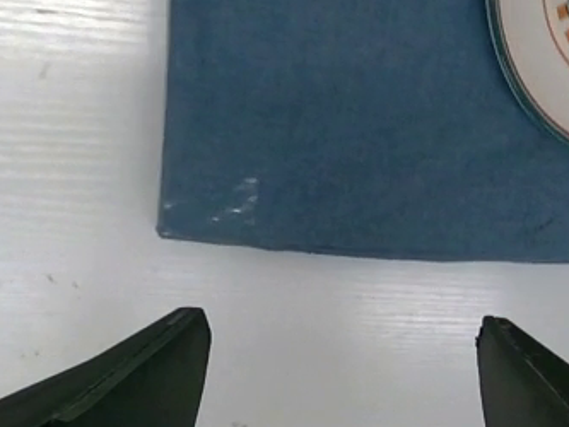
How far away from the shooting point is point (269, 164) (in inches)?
13.15

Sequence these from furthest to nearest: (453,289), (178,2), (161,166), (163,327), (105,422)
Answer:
1. (453,289)
2. (161,166)
3. (178,2)
4. (163,327)
5. (105,422)

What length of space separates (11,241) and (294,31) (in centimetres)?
16.7

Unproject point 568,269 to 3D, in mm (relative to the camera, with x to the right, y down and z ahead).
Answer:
(171, 33, 386)

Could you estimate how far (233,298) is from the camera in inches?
14.21

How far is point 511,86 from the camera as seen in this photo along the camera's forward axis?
0.328 metres

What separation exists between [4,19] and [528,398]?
28.4 centimetres

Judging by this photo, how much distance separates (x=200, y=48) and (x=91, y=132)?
0.212ft

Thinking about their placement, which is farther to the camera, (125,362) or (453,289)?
(453,289)

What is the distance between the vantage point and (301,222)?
0.347 m

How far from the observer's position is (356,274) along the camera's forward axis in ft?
1.206

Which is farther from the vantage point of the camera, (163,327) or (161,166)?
(161,166)

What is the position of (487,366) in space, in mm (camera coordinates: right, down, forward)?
(42, 32, 135)

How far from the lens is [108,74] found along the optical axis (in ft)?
1.049

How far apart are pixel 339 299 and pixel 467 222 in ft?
0.270

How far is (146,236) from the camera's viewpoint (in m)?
0.345

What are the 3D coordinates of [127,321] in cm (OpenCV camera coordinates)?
(-8.0, 5.6, 35.6)

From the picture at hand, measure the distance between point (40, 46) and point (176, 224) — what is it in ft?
0.324

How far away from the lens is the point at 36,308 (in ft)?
1.140

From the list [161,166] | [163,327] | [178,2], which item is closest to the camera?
[163,327]

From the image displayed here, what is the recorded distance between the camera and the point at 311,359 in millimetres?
379

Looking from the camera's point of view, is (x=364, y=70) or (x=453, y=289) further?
(x=453, y=289)

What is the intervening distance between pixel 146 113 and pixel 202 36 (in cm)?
4.5
